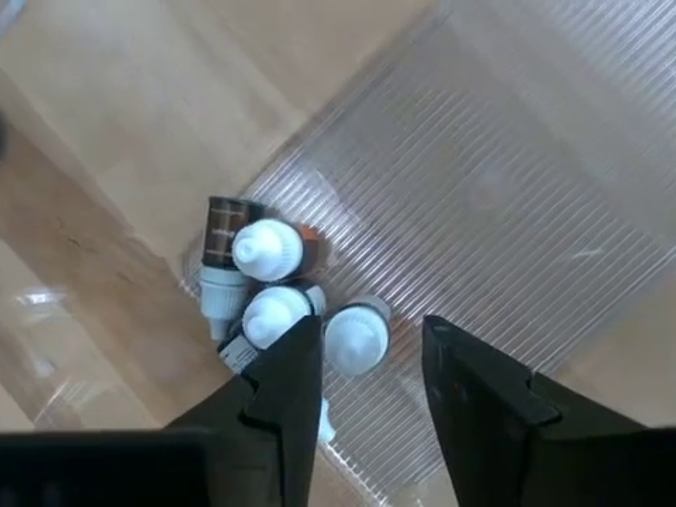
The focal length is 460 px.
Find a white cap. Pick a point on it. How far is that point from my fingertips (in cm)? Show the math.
Where the fingertips would meet: at (375, 333), depth ≈ 10.9 cm
White cap: at (266, 247), depth ≈ 13.1 cm
Ahead = object depth - fingertip depth = 13.1 - 10.9 = 2.2 cm
Right of the fingertips ≈ -2.9 cm
Down from the fingertips ≈ -2.1 cm
Distance = √(ahead² + right² + down²) = √(2.2² + (-2.9)² + (-2.1)²) = 4.2 cm
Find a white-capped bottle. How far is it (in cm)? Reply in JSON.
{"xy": [358, 330], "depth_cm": 13.8}
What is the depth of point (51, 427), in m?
0.18
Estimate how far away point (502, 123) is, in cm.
15.7
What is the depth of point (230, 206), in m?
0.15
